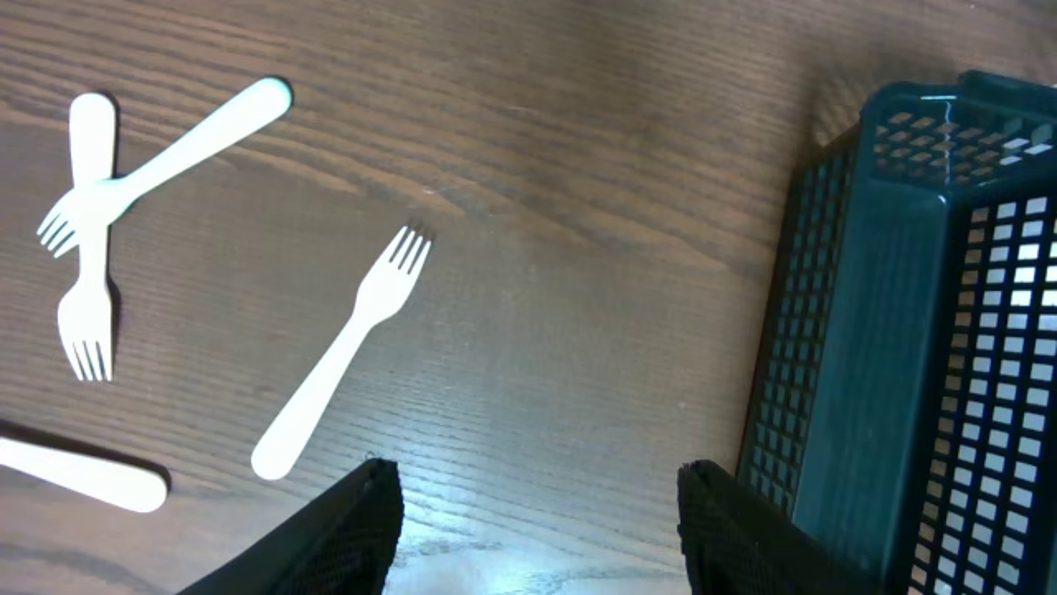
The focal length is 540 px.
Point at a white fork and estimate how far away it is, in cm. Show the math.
Location: (390, 278)
Endpoints: (260, 476), (421, 234)
Size in the image = √((421 - 260)² + (476 - 234)²) = 291 px
Actual size ≈ 16.4 cm
Depth = focal length · actual size / size in the image = 540 · 16.4 / 291 = 30.4 cm
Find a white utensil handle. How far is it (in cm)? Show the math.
Location: (288, 435)
Endpoints: (260, 477), (362, 324)
Size in the image = √((362 - 260)² + (477 - 324)²) = 184 px
Actual size ≈ 10.3 cm
Depth = focal length · actual size / size in the image = 540 · 10.3 / 184 = 30.2 cm
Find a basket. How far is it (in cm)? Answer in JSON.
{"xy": [897, 448], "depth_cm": 32.0}
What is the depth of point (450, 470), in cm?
30.9
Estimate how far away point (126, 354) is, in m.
0.30
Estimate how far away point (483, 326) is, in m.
0.31
